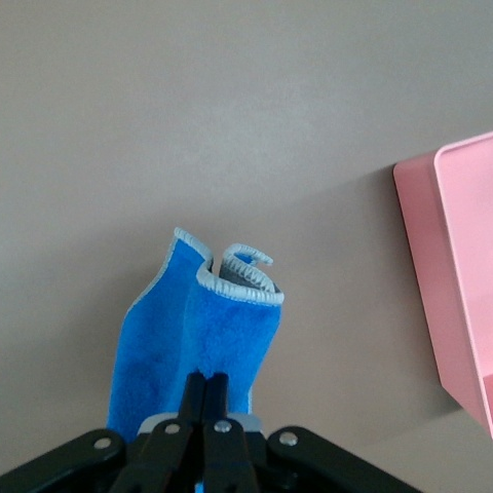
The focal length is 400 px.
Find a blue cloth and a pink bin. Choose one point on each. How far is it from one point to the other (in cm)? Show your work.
Blue cloth: at (207, 323), depth ~ 16.1 cm
Pink bin: at (480, 199), depth ~ 48.0 cm
Difference in the image plane ~ 32.2 cm
Depth difference = 48.0 - 16.1 = 31.9 cm
Total distance = sqrt(difference in the image plane**2 + depth difference**2) = sqrt(32.2**2 + 31.9**2) = 45.3 cm
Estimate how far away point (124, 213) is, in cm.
44.4
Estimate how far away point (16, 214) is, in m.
0.43
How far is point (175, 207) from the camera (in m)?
0.45
